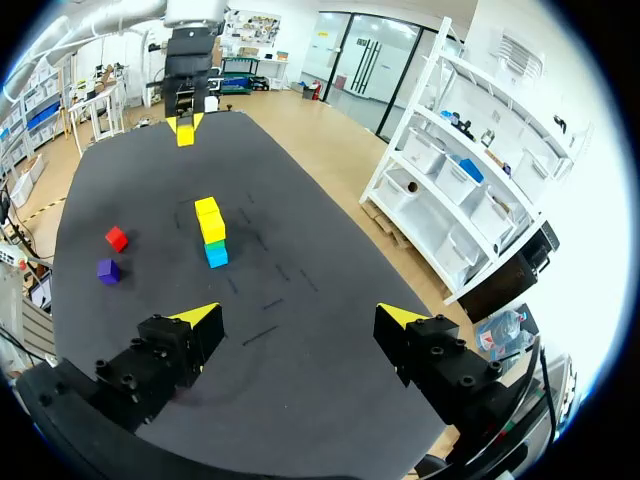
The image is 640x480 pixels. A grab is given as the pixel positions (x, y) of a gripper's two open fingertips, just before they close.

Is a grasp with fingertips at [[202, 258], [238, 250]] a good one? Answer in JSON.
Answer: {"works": false, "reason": "misses"}

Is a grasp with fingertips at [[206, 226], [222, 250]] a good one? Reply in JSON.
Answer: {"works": false, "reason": "finger_hits_object"}

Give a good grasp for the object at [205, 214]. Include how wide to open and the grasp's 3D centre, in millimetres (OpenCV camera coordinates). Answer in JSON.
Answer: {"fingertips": [[194, 233], [227, 224]], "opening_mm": 53, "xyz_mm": [-143, -6, 294]}

